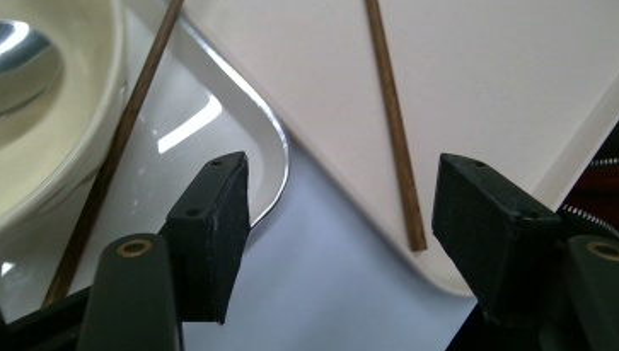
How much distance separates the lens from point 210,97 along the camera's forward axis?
0.168 meters

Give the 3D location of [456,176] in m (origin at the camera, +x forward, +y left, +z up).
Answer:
(0.093, -0.037, 0.000)

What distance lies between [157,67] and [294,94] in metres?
0.063

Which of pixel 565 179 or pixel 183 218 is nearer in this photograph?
pixel 183 218

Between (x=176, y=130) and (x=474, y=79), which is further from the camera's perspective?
(x=474, y=79)

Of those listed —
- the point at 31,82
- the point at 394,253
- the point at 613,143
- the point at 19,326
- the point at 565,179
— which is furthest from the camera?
the point at 613,143

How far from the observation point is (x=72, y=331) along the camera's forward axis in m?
0.064

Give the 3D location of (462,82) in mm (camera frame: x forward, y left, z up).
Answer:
(210, -87, 53)

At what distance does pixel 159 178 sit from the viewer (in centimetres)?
15.2

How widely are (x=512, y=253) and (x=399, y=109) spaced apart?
128mm

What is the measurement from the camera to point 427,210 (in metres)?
0.187

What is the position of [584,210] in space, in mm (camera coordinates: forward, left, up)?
(216, -160, -20)

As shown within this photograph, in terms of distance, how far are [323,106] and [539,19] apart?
0.548ft

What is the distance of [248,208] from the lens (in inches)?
4.16

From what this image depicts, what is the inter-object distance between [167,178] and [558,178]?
0.208 metres

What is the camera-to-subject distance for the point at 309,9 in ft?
0.623

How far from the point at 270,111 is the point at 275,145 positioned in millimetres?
15

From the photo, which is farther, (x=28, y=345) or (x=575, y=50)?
(x=575, y=50)

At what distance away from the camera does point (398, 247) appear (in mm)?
172

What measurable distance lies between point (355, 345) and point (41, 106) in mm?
163

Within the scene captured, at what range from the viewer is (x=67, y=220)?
0.141 m

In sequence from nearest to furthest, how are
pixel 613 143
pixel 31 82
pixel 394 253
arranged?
pixel 31 82, pixel 394 253, pixel 613 143

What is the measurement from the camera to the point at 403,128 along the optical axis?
0.190 meters
